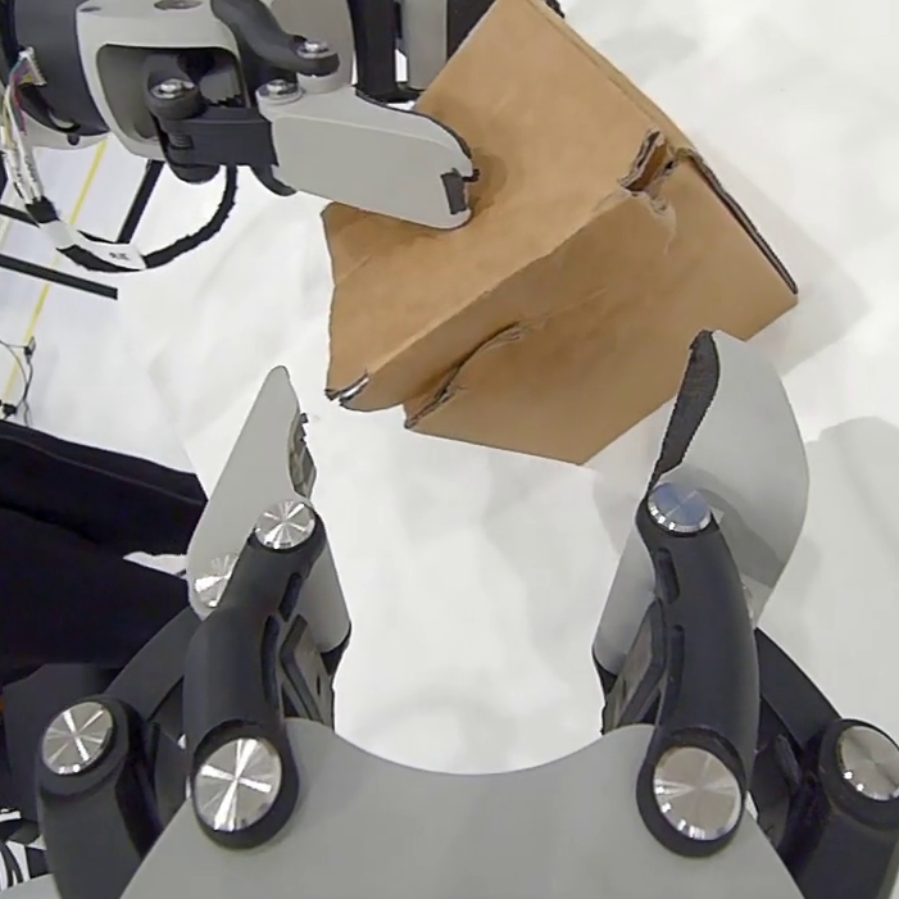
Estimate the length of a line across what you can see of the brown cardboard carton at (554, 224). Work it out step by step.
Actual size ≈ 8.9 cm
Opposite edges: (355, 411), (669, 117)
Size in the image = √((669 − 355)² + (411 − 117)²) = 430 px
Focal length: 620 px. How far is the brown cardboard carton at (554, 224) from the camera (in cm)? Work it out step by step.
Distance from the camera = focal length × actual size / size in the image = 620 × 8.9 / 430 = 12.8 cm
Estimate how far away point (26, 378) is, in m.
2.626
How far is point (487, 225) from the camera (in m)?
0.128
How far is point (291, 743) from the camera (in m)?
0.064
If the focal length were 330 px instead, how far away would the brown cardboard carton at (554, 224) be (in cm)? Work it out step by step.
Distance from the camera = focal length × actual size / size in the image = 330 × 8.9 / 430 = 6.8 cm
